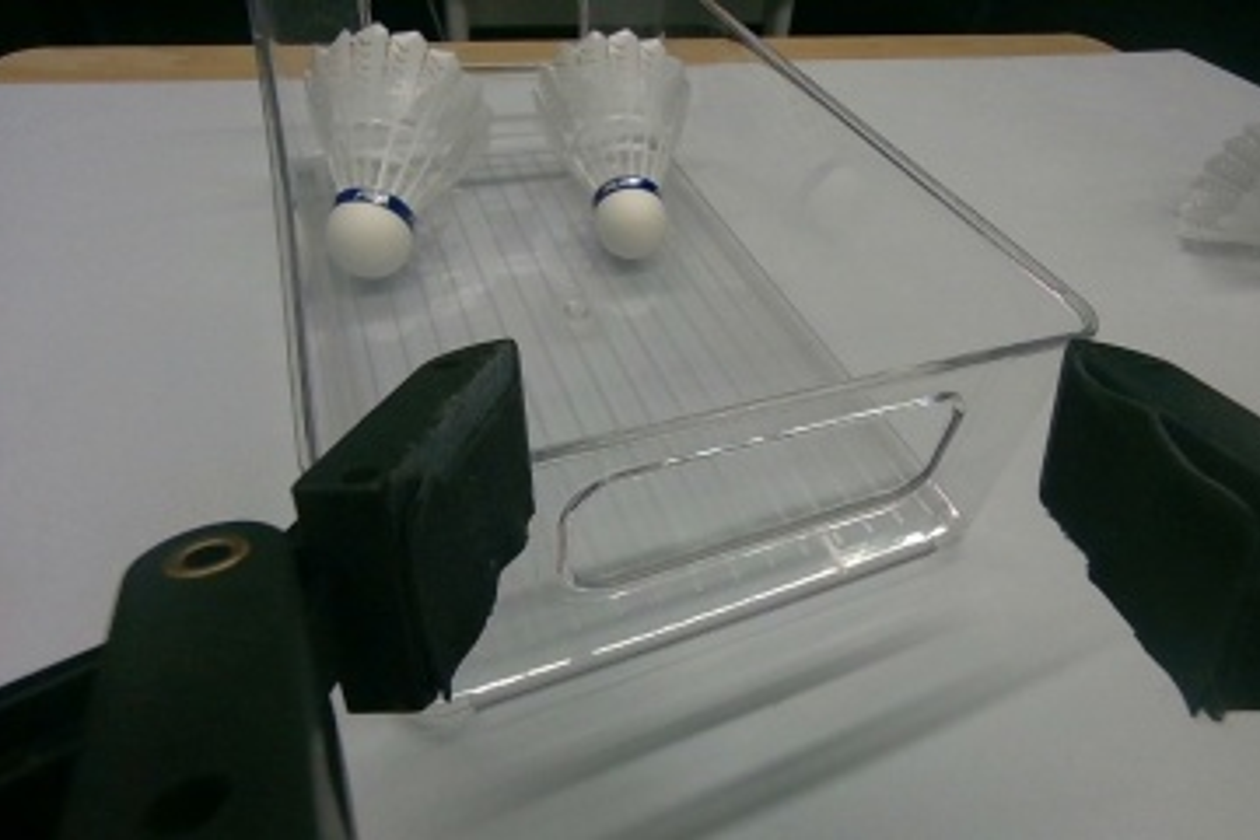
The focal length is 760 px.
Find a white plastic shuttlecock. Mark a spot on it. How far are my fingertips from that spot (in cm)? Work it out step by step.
Where the fingertips would meet: at (802, 433), depth ≈ 11.2 cm
White plastic shuttlecock: at (397, 106), depth ≈ 25.3 cm
Ahead = object depth − fingertip depth = 25.3 − 11.2 = 14.1 cm
Right of the fingertips ≈ -12.3 cm
Down from the fingertips ≈ -10.7 cm
Straight-line distance = √(ahead² + right² + down²) = √(14.1² + (-12.3)² + (-10.7)²) = 21.6 cm
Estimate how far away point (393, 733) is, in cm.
15.7
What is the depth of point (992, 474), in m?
0.190
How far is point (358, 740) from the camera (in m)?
0.155
